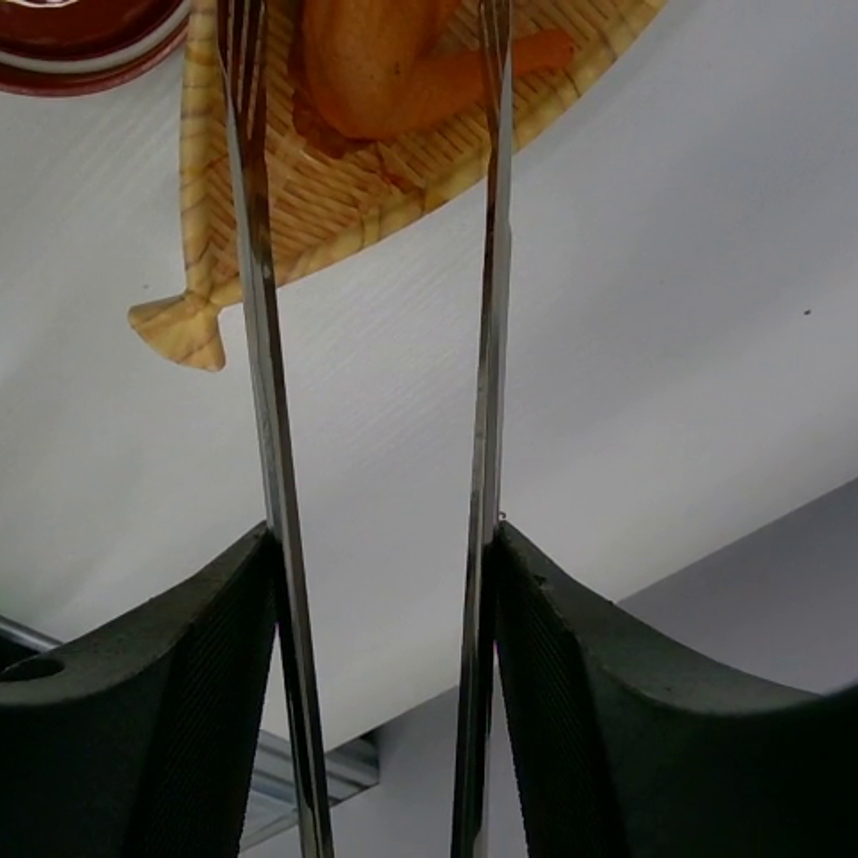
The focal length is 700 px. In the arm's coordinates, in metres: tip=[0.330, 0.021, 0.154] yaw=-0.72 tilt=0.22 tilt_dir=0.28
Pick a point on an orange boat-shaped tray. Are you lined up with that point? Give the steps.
Orange boat-shaped tray: pixel (345, 215)
Spot straight below the gripper: (339, 250)
Error right in the image ≈ 0.001 m
Error up in the image ≈ 0.026 m
Image right, in the arm's axes = (cos(yaw), sin(yaw)) = (cos(-0.72), sin(-0.72)) = (0.752, -0.659)
Image up, in the arm's axes = (-sin(yaw), cos(yaw)) = (0.659, 0.752)
Move = error right × image right + error up × image up = 0.001 × (0.752, -0.659) + 0.026 × (0.659, 0.752) = (0.018, 0.019) m
Goal = tip + move = (0.330, 0.021) + (0.018, 0.019) = (0.348, 0.040) m
Length of the move = √(0.018² + 0.019²) = 0.026 m
Lined up (within 0.02 m)? 0.026 ≥ 0.02, so no
